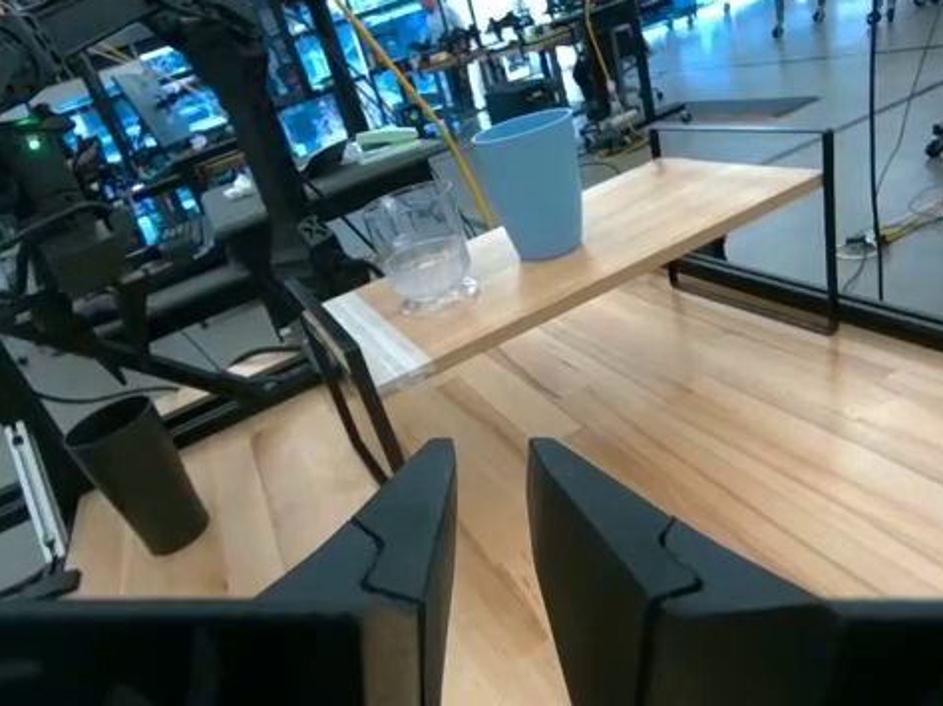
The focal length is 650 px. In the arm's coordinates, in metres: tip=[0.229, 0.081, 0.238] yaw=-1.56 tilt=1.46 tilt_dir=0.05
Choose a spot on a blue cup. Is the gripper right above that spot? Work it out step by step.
Blue cup: pixel (526, 150)
Where the gripper would land: below the image
Offset right in the image ≈ 0.043 m
Offset up in the image ≈ 0.402 m
Image right, in the arm's axes = (cos(yaw), sin(yaw)) = (cos(-1.56), sin(-1.56)) = (0.011, -1.000)
Image up, in the arm's axes = (-sin(yaw), cos(yaw)) = (1.000, 0.011)
Move = offset right × image right + offset up × image up = 0.043 × (0.011, -1.000) + 0.402 × (1.000, 0.011) = (0.402, -0.039) m
Goal = tip + move = (0.229, 0.081) + (0.402, -0.039) = (0.631, 0.042) m
Length of the move = √(0.402² + (-0.039)²) = 0.404 m
Lined up (within 0.02 m)? 0.404 ≥ 0.02, so no
